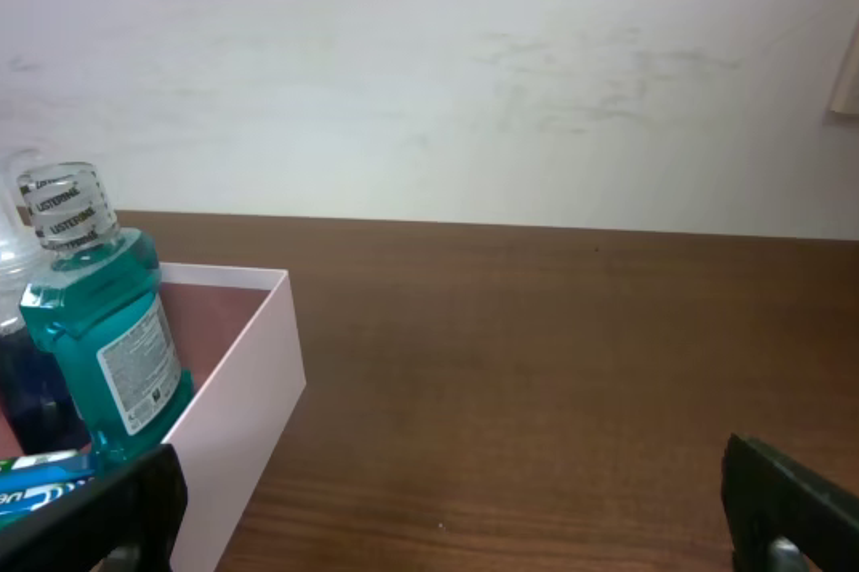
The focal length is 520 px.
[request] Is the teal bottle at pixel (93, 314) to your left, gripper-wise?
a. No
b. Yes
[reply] b
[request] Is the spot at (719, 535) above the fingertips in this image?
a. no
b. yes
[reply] a
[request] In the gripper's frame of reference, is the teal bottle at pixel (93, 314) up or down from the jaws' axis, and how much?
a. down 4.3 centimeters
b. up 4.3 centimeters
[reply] a
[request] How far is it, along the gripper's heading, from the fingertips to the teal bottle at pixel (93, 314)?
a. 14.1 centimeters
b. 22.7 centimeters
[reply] a
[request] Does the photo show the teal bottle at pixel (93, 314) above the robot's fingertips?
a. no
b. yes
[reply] b
